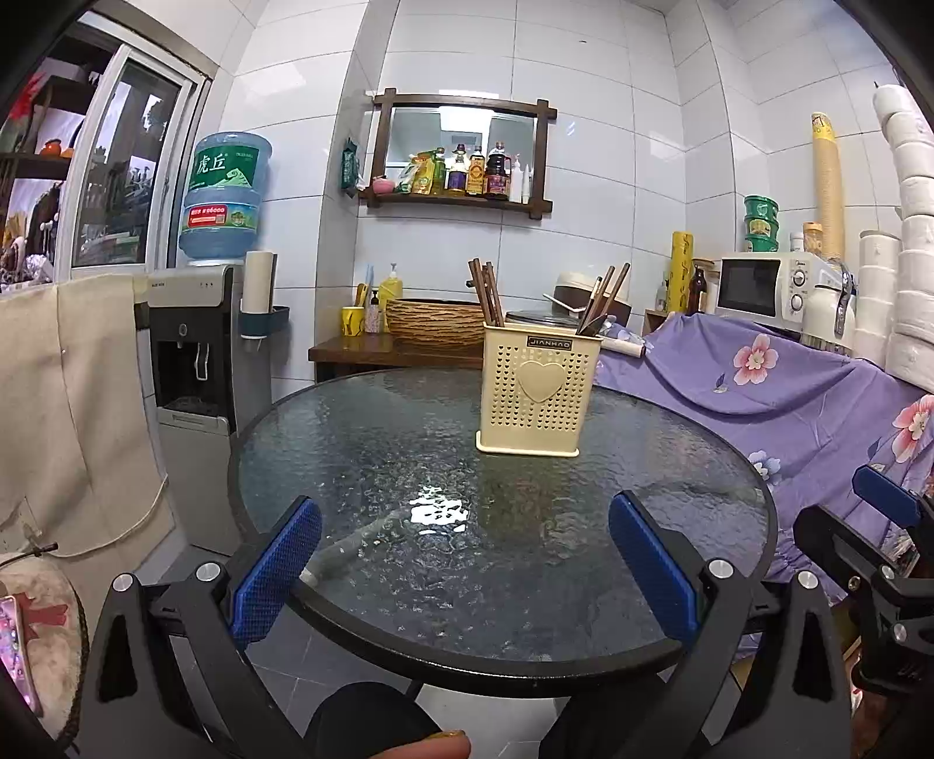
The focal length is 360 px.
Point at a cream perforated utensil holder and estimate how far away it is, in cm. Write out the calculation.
Location: (536, 370)
Endpoints: (483, 386), (589, 394)
Apparent size = √((589 − 483)² + (394 − 386)²) = 106 px
True size ≈ 13.0 cm
Depth = focal length × true size / apparent size = 360 × 13.0 / 106 = 44.2 cm
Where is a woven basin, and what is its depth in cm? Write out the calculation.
Location: (439, 322)
Endpoints: (433, 344), (436, 299)
Apparent size = √((436 − 433)² + (344 − 299)²) = 45 px
True size ≈ 13.2 cm
Depth = focal length × true size / apparent size = 360 × 13.2 / 45 = 105.6 cm
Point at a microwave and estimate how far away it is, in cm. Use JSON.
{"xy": [763, 288], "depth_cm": 81.5}
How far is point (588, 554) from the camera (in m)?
0.267
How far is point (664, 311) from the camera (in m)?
1.356
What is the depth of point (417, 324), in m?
1.039
